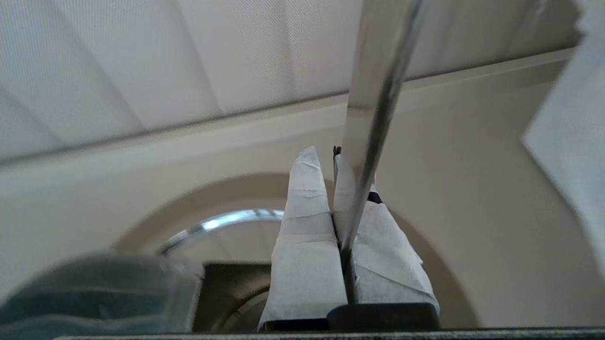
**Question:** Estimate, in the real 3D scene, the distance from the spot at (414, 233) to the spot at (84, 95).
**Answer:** 30.5 cm

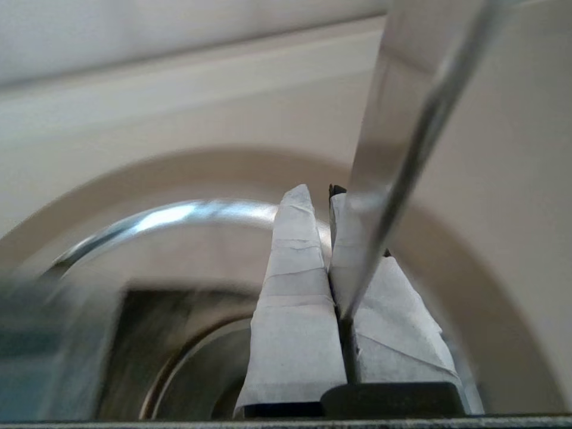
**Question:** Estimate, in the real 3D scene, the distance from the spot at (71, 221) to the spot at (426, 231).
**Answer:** 19.2 cm

